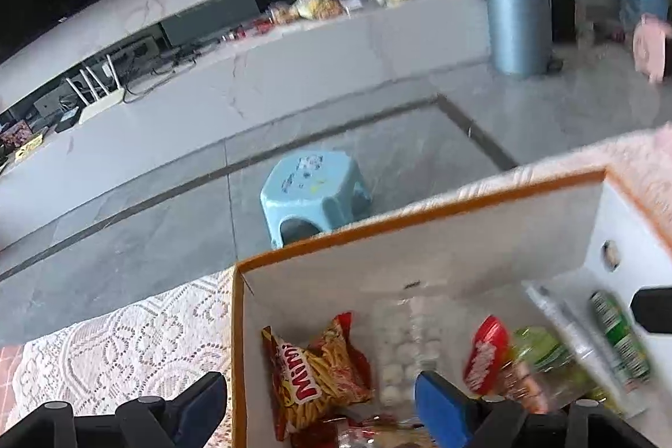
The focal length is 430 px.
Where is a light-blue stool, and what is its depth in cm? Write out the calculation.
Location: (316, 188)
Endpoints: (263, 208), (361, 176)
Size in pixels = sqrt((361 - 263)**2 + (208 - 176)**2) = 103 px
Real size ~ 24.0 cm
Distance from the camera = focal length * real size / size in pixels = 430 * 24.0 / 103 = 100.2 cm
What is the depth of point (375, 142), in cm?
124.8
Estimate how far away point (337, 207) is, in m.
0.92
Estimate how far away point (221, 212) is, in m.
1.22
